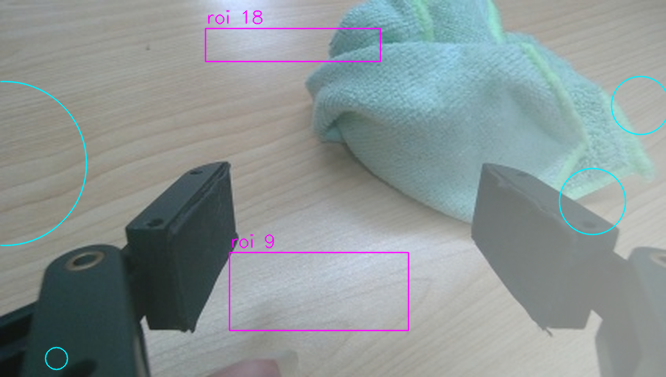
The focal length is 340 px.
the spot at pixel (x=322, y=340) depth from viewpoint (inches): 5
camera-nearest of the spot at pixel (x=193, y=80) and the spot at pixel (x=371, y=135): spot at pixel (x=371, y=135)
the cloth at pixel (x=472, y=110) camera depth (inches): 5
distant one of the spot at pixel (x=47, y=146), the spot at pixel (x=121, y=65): spot at pixel (x=121, y=65)
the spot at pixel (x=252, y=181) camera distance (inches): 7
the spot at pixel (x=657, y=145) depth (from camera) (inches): 8
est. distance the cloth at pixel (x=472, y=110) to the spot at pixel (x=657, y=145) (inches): 6
